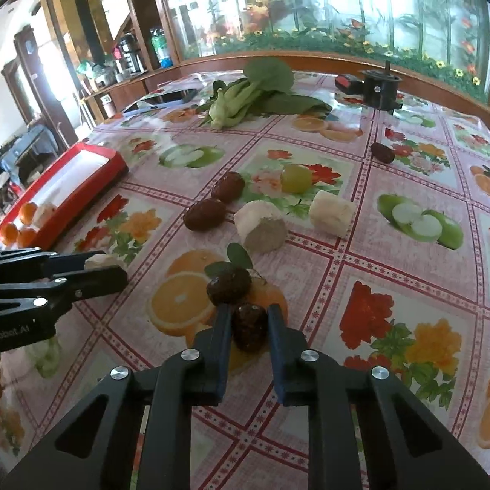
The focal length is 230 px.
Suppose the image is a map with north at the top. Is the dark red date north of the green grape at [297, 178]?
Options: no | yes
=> no
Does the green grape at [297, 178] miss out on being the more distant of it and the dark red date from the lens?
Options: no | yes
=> no
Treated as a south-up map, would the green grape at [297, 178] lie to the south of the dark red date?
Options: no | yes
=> yes
